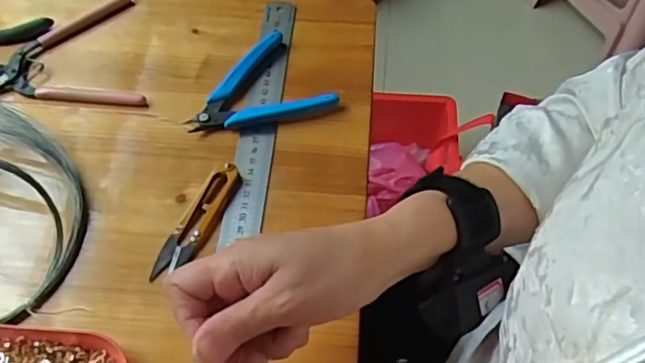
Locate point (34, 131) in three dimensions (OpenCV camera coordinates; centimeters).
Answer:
(-22.8, -4.0, 47.0)

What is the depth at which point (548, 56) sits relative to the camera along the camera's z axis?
5.088 ft

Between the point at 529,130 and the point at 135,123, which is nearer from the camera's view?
the point at 529,130

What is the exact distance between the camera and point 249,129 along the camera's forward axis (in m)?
0.483

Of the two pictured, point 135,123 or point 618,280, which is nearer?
point 618,280

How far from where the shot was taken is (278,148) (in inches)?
18.69

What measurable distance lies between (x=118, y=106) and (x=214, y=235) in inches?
5.76

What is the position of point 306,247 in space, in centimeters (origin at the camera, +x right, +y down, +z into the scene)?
(-0.8, 3.5, 31.2)

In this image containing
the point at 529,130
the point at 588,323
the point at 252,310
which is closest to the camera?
the point at 588,323

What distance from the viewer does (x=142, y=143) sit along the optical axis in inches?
18.74

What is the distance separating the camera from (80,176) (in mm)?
459

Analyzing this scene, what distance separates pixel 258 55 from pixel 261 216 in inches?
5.87

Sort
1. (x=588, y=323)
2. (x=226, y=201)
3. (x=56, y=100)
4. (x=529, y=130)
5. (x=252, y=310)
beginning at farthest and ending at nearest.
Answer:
(x=56, y=100) → (x=226, y=201) → (x=529, y=130) → (x=252, y=310) → (x=588, y=323)

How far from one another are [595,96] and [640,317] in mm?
217

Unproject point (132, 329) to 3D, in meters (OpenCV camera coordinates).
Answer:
(-0.126, 0.099, 0.396)

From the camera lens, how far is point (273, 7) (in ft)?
1.813

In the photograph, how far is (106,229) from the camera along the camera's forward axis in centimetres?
43.3

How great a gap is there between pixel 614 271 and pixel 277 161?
0.943 feet

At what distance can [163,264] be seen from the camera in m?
0.420

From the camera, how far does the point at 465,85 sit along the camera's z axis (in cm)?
160.6

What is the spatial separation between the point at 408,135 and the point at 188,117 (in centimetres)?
76.8

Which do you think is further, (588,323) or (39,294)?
(39,294)

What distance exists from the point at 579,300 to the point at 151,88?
1.270 feet
